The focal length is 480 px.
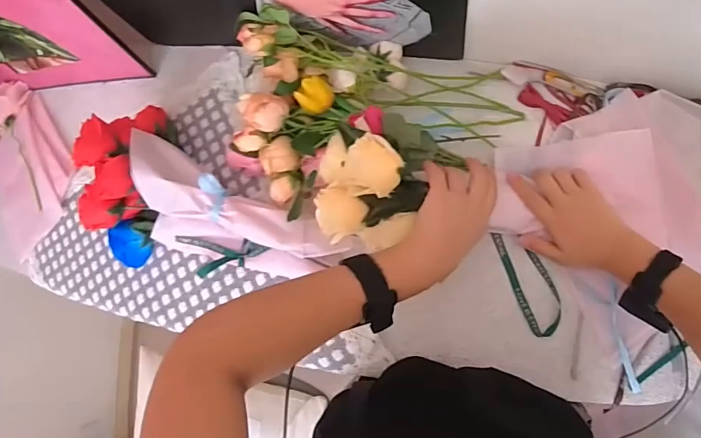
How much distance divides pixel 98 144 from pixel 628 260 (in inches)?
22.53

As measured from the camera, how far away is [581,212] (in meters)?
0.445

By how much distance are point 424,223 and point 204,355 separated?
0.231 m

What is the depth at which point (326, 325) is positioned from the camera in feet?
1.265

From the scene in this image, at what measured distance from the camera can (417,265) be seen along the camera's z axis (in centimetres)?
41.8

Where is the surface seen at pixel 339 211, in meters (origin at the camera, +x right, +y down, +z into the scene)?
(-0.011, -0.007, 0.473)

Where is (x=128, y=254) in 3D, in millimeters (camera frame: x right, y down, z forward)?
(-291, 47, 571)

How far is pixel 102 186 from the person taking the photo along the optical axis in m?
0.489

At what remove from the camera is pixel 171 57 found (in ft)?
2.126

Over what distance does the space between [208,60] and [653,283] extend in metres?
0.627

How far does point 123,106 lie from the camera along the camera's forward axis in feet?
2.173

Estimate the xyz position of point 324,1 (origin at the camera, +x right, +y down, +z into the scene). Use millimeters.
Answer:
(-32, -235, 477)

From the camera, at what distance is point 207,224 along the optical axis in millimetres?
541

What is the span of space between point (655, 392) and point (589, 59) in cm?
41.5

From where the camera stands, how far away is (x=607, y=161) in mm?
490

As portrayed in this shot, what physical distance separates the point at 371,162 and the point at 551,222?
0.205 meters

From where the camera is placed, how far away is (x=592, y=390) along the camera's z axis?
1.561ft

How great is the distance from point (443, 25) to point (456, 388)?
0.472 meters
